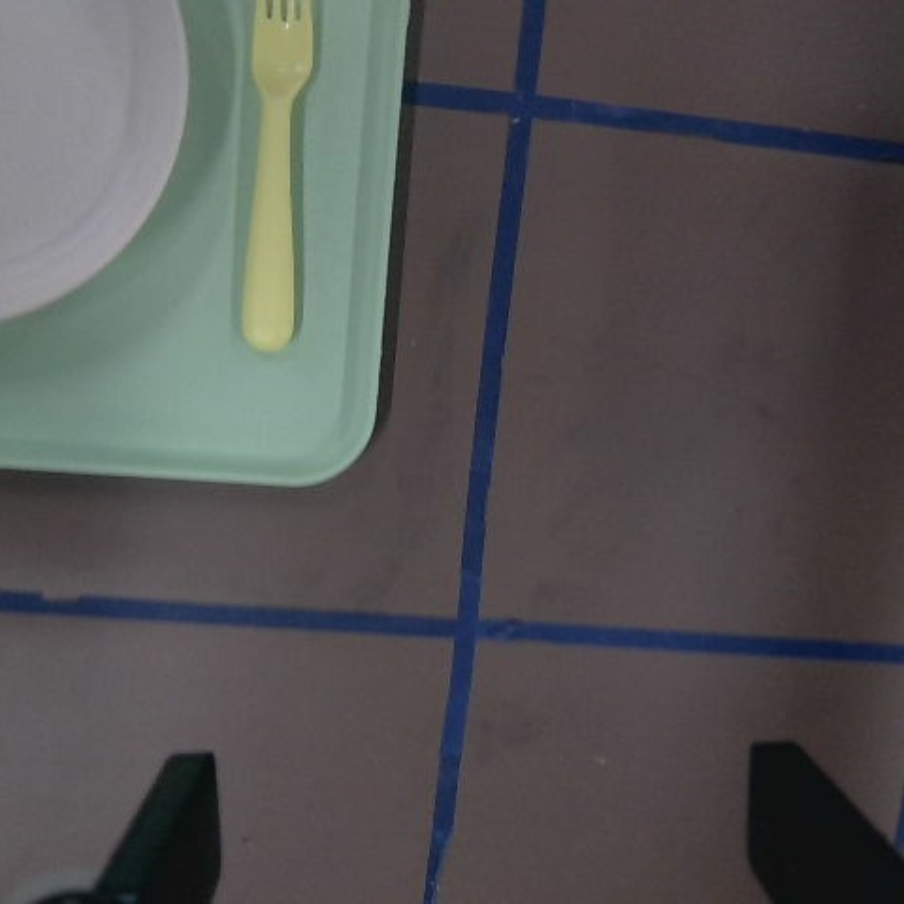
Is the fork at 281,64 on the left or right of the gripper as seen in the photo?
Left

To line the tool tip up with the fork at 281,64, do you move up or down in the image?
Up

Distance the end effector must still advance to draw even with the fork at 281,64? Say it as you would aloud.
Two hundred twenty-three millimetres

